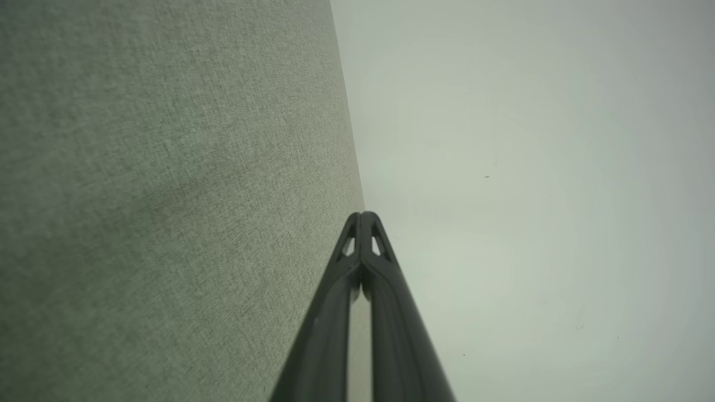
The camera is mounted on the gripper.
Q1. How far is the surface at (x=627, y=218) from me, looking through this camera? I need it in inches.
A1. Around 15.9 inches.

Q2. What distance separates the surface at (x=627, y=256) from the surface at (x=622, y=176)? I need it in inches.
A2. My estimate is 5.4 inches.

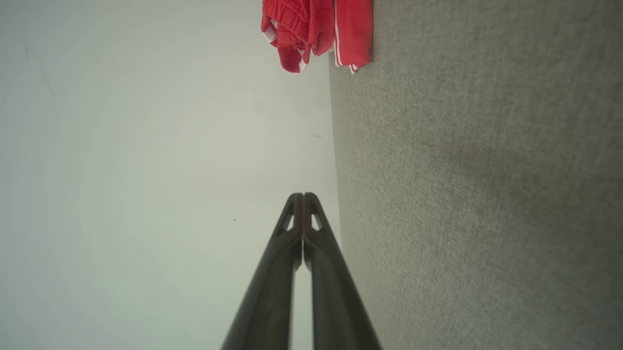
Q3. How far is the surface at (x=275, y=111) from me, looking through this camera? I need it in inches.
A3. Around 19.8 inches.

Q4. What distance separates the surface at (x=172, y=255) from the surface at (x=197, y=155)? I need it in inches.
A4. My estimate is 12.4 inches.

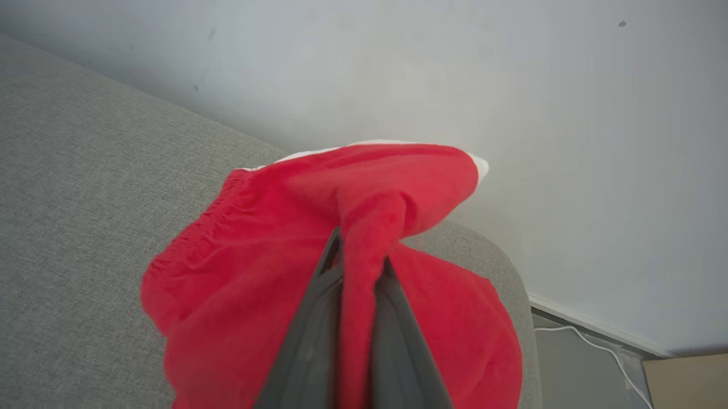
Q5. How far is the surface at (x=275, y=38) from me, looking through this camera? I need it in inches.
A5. Around 13.4 inches.

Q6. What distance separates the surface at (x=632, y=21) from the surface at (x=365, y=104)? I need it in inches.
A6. My estimate is 11.7 inches.

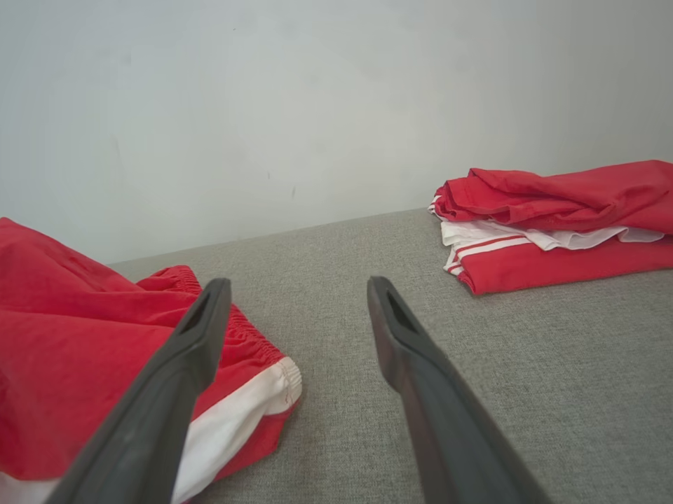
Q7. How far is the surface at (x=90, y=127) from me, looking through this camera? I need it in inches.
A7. Around 19.5 inches.

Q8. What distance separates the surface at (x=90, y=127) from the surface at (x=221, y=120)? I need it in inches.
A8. My estimate is 8.2 inches.

